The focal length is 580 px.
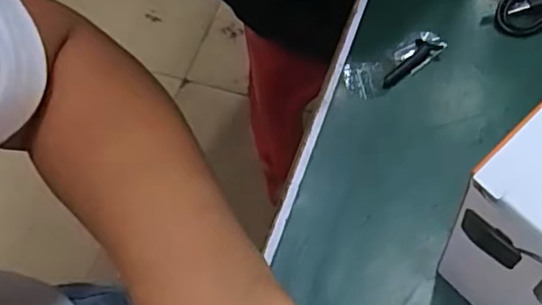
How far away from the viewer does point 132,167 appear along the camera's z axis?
27.4 cm

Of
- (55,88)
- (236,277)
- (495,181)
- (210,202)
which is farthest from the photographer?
(55,88)

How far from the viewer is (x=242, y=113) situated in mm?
1136

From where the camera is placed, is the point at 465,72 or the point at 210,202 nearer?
the point at 210,202

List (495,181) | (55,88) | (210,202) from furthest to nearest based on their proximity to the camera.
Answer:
1. (55,88)
2. (210,202)
3. (495,181)

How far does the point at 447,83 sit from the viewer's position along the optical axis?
31.1 centimetres

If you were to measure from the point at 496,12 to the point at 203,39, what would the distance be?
1.001 meters

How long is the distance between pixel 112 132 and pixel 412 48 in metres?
0.161

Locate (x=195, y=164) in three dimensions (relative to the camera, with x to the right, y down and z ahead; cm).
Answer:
(-3.4, 0.6, 27.6)

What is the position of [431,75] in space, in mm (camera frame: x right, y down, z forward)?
(89, -43, 312)

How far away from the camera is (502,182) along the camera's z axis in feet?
0.523

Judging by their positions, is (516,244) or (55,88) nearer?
(516,244)

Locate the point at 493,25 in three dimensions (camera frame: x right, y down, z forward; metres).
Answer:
(0.125, -0.072, 0.315)

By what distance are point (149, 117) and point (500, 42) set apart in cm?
19.2

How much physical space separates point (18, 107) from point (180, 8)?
1055 millimetres

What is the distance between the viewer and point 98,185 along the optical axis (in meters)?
0.275

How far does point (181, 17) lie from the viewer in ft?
4.241

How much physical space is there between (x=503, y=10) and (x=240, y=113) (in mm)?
850

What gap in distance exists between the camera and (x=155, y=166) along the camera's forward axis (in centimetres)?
27.3

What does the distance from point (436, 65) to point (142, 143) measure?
0.160 meters

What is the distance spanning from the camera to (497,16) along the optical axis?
31.1 centimetres

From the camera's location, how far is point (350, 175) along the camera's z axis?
0.301 metres

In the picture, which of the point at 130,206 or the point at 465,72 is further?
the point at 465,72
